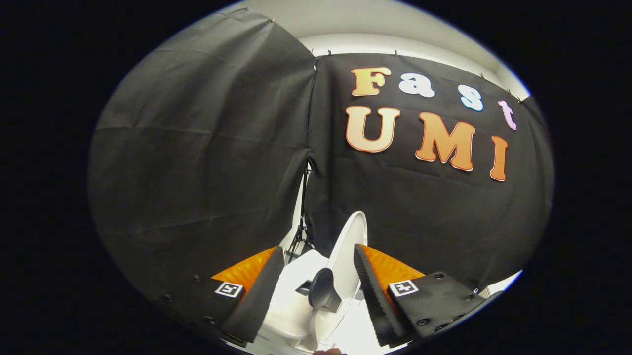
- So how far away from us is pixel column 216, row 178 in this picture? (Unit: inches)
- 26.7 inches, roughly.
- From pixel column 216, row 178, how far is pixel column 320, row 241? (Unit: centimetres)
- It comes to 121.7 centimetres.
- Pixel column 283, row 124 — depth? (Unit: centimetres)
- Its depth is about 98.6 centimetres.
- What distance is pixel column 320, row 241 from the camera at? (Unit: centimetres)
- It's roughly 150.3 centimetres from the lens.
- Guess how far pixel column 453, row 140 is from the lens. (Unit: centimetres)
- About 66.6 centimetres.
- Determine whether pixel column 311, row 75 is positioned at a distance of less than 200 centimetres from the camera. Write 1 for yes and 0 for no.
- 1
